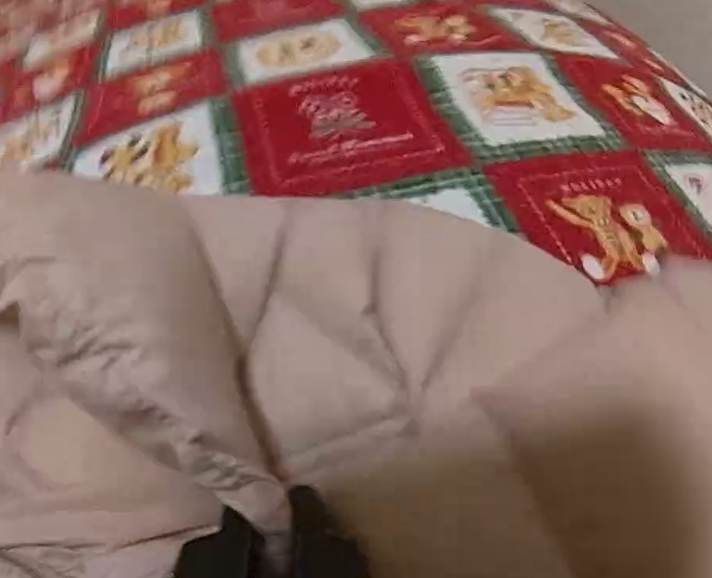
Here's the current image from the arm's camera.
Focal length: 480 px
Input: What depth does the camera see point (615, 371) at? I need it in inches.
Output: 4.6 in
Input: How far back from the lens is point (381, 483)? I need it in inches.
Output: 4.2 in
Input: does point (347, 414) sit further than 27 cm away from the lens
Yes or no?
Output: no
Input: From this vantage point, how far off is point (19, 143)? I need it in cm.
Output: 24.5 cm
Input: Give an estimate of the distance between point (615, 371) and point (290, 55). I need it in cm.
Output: 24.7 cm
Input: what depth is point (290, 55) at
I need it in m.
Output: 0.268 m
